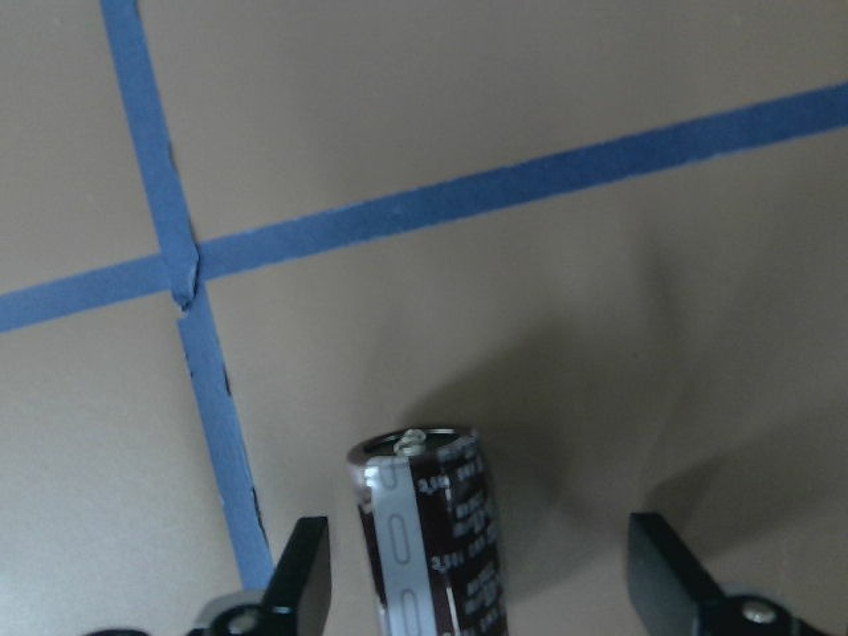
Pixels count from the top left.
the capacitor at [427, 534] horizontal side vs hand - Left
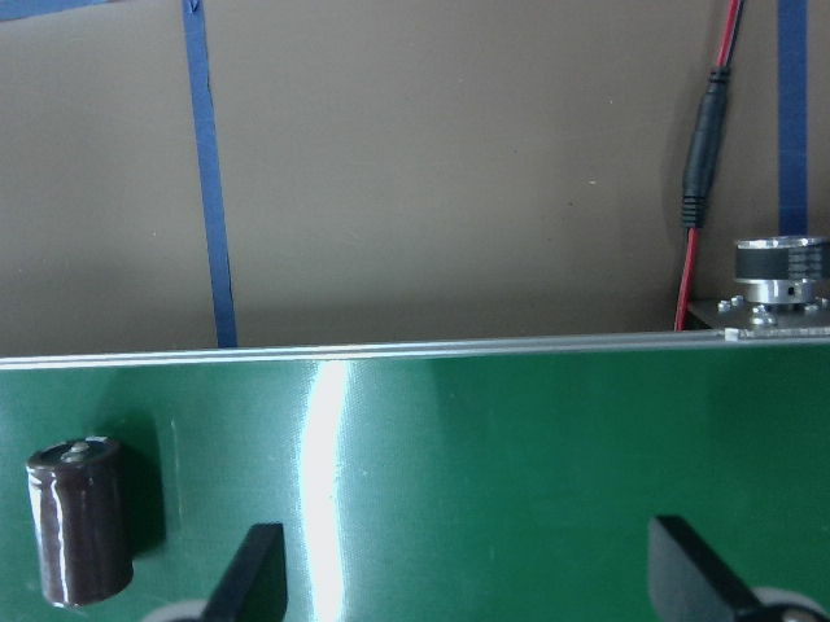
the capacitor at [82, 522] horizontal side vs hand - Left
